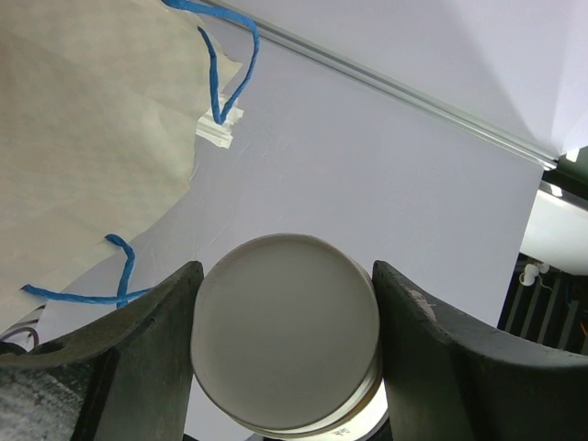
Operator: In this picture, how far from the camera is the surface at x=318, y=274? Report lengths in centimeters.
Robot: Its depth is about 13.4 cm.
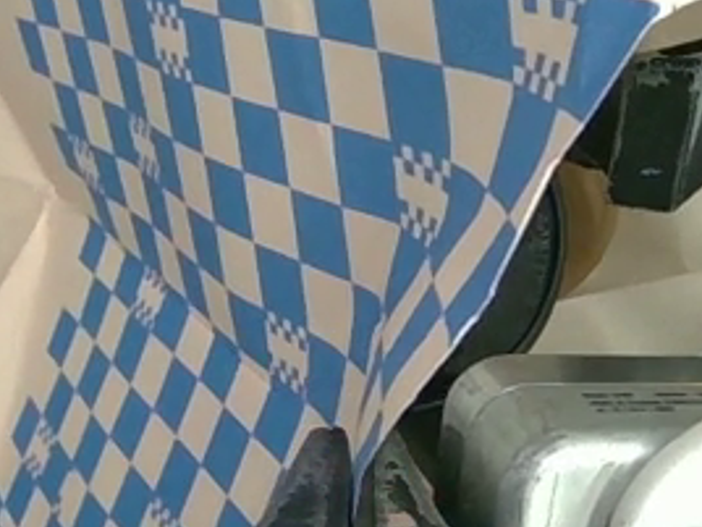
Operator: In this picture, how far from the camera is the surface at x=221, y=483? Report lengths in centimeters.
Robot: Its depth is about 18.7 cm.
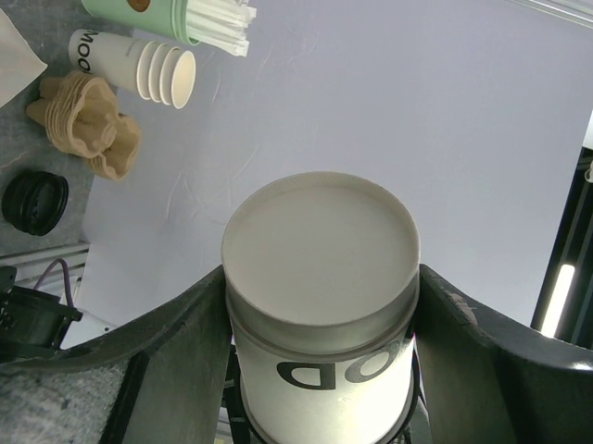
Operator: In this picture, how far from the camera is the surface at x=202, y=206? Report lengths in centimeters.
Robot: Its depth is about 82.5 cm.
